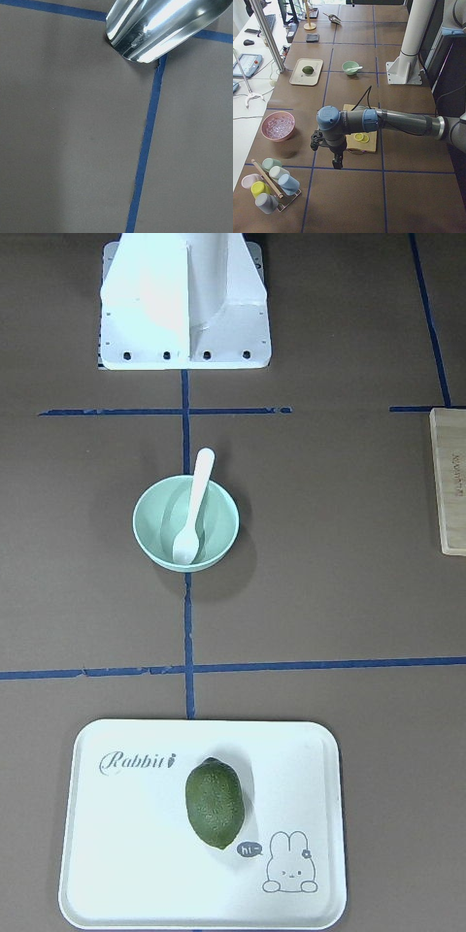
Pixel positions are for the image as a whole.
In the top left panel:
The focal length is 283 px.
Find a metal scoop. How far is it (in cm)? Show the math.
Pixel: (175, 5)
Edge pixels: (108, 12), (222, 12)
Size in pixels = 222 - 108 = 114 px
Actual size ≈ 11.6 cm
Depth = focal length * actual size / size in pixels = 283 * 11.6 / 114 = 28.8 cm
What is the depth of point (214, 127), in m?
0.328
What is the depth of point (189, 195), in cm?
33.4
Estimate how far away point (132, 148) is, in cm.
33.0
